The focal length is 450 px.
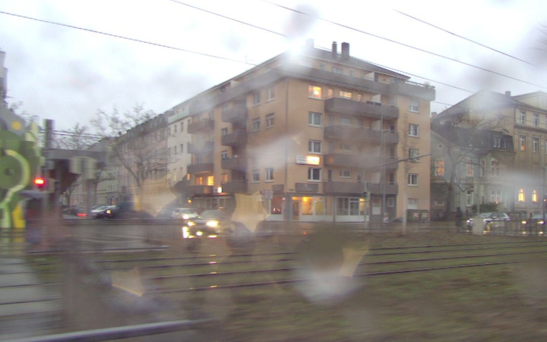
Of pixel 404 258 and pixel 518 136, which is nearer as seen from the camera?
pixel 404 258

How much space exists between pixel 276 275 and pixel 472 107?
70668 mm

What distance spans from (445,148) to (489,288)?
50.6 meters

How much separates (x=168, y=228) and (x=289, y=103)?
33254 millimetres

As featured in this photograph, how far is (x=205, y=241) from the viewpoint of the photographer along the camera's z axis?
1676 cm

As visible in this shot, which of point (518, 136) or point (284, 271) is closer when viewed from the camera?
point (284, 271)

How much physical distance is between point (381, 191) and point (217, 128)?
24.4 m

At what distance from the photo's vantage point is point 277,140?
46119 millimetres

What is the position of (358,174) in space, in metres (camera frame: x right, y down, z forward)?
(9.35, 0.39, 50.41)

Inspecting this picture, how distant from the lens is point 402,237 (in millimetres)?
20088

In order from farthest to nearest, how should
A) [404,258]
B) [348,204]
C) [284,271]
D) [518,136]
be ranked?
1. [518,136]
2. [348,204]
3. [404,258]
4. [284,271]

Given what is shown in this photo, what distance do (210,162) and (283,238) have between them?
1615 inches

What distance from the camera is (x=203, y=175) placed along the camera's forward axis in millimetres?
60658

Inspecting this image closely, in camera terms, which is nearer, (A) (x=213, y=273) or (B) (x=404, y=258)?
(A) (x=213, y=273)

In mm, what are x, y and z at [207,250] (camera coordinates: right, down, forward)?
(-2079, 2403, 13962)

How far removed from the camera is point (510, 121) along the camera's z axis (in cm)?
6748

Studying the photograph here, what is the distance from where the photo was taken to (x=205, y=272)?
9294 mm

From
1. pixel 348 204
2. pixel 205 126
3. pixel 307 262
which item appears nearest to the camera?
pixel 307 262

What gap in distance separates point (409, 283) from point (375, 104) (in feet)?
142

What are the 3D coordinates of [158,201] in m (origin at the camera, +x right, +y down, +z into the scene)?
(-19.92, 5.11, 76.17)

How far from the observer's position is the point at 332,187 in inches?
1879

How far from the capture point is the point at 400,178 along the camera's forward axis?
170ft

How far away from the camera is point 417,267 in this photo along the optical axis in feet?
35.3
